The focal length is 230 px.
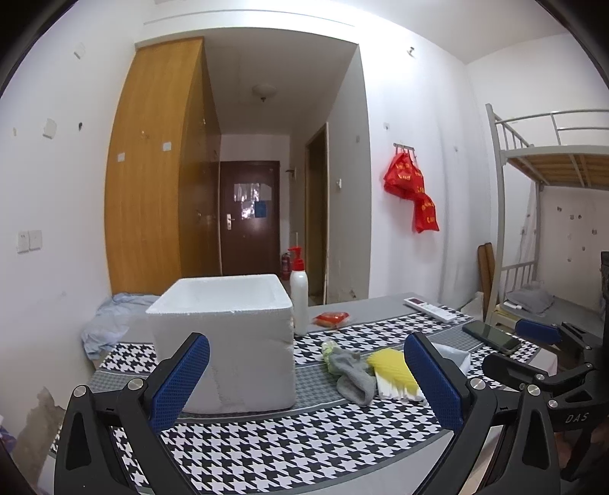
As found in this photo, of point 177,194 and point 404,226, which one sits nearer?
point 177,194

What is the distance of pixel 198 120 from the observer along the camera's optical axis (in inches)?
62.08

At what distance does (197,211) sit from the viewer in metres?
1.929

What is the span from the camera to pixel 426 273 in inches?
68.80

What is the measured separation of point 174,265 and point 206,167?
1.477m

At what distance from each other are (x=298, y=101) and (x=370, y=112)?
1538 mm

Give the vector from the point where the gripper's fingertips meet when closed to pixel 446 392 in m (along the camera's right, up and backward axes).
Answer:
(0.053, -0.014, 0.063)

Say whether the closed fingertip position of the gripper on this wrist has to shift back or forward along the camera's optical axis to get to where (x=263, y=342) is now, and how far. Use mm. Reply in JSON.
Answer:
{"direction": "forward", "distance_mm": 131}

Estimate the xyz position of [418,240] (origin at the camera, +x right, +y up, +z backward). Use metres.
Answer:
(0.867, 0.186, -1.667)

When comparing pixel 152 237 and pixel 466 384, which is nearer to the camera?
pixel 466 384

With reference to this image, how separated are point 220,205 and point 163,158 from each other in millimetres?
2545

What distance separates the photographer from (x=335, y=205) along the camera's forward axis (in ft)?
6.933

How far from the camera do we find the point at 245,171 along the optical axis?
3672 millimetres

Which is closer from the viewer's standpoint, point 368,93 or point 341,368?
point 341,368

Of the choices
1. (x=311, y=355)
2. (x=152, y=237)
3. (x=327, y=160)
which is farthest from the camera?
(x=327, y=160)

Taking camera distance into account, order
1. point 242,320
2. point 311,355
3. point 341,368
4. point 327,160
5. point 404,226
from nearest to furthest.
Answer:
point 242,320
point 341,368
point 311,355
point 404,226
point 327,160

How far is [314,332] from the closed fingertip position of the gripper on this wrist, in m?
0.425

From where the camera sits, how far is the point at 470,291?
1978 mm

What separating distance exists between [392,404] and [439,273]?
1.819 metres

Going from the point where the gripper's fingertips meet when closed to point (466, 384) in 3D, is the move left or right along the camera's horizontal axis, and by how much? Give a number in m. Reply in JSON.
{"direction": "right", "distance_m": 0.061}

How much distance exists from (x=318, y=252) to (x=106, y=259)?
2.407 meters

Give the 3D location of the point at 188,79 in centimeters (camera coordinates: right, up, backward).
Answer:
(-82.6, 130.1, -109.3)

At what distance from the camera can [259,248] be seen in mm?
3968

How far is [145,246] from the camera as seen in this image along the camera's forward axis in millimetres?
1259

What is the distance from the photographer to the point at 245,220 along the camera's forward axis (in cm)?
382.1

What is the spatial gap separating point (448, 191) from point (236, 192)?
10.451 feet

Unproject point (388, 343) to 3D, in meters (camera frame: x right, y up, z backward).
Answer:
(0.178, -0.170, -0.468)
